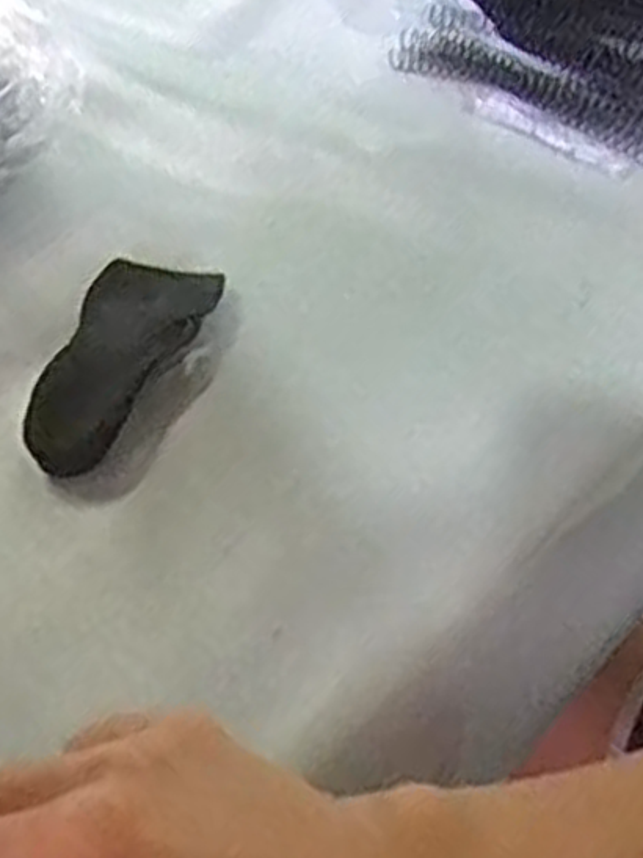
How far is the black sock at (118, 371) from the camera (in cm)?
50.7
